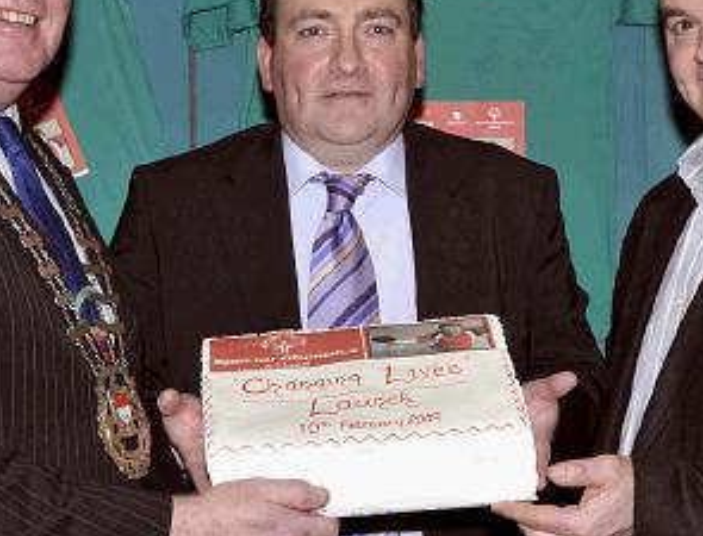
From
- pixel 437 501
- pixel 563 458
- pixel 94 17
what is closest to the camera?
pixel 437 501

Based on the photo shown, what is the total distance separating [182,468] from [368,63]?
0.92m

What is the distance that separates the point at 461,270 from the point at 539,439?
17.0 inches

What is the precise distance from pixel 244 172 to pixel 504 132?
169 centimetres

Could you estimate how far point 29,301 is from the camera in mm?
2229

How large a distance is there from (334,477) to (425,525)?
2.04ft

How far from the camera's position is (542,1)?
4.53 meters

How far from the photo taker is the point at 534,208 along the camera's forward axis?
10.0ft

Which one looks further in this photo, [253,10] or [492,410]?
[253,10]

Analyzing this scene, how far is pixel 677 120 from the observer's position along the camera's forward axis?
4.62 m

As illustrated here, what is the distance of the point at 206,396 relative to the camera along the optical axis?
2310 millimetres

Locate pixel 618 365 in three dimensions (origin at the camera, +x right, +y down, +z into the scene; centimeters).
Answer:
(53, 19, 280)

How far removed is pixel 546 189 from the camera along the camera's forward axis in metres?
3.08

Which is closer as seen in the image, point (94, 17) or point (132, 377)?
point (132, 377)

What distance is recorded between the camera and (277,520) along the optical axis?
2.18 meters

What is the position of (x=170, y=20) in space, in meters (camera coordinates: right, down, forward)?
(-0.59, -0.81, 4.64)

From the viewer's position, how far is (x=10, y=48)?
2.39 metres

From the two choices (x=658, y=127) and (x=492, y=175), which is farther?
(x=658, y=127)

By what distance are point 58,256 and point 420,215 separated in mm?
879

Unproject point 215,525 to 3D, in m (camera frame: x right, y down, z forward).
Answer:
(-0.21, 0.39, 2.19)

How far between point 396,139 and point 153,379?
738 millimetres

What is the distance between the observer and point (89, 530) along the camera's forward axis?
2139 mm

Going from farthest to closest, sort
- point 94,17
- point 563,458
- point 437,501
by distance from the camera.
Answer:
1. point 94,17
2. point 563,458
3. point 437,501
